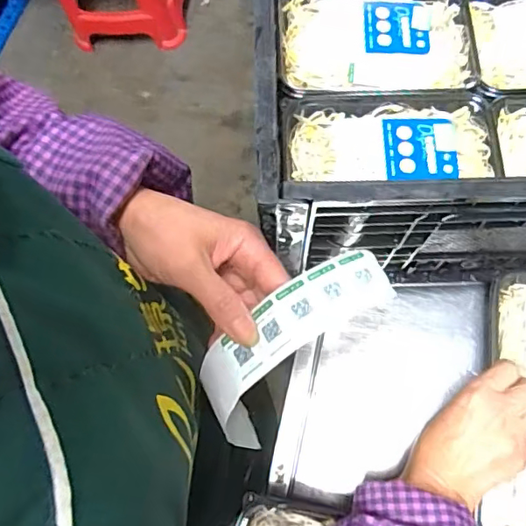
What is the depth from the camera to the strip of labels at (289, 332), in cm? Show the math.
Opposite edges: (372, 253), (219, 425)
True size across the view ≈ 14.4 cm
Size in the image = √((372 - 219)² + (425 - 253)²) = 230 px
Focal length ≈ 530 px
Distance from the camera = focal length · true size / size in the image = 530 · 14.4 / 230 = 33.2 cm
